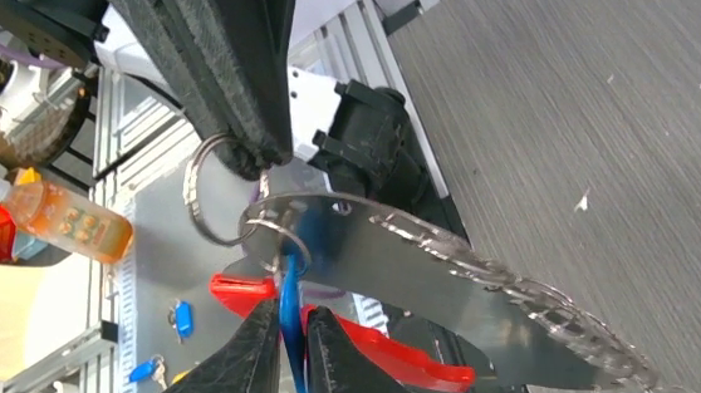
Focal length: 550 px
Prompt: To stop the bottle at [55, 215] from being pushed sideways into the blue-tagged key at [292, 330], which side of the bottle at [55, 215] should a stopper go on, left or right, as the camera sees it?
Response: right

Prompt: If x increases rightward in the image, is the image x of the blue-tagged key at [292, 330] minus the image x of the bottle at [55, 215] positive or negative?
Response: positive

